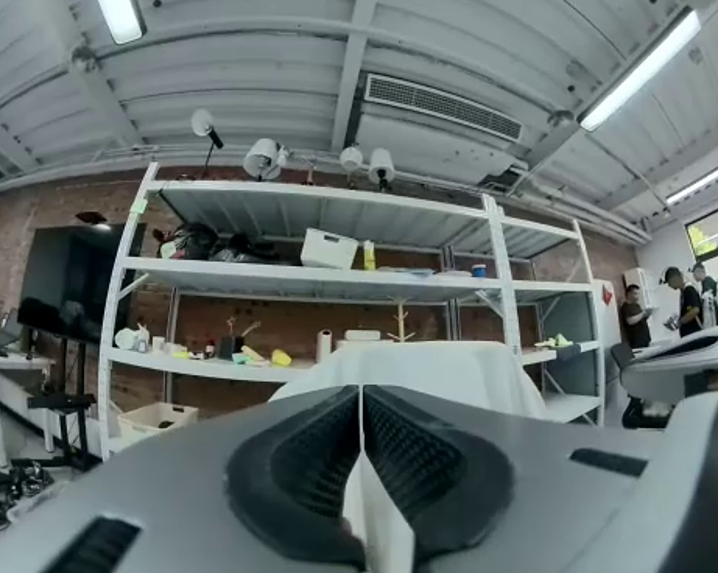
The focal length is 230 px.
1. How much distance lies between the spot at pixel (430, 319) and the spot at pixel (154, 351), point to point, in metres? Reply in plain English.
They're about 1.70 m apart.
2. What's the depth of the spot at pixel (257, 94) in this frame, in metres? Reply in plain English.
The spot at pixel (257, 94) sits about 1.37 m away.
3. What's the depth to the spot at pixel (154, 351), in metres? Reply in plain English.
0.82 m from the camera.
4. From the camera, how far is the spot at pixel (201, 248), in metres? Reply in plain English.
Its depth is about 0.99 m.
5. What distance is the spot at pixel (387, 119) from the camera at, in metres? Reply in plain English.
That's 1.37 m.
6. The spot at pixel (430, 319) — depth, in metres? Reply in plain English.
Somewhere near 1.73 m.
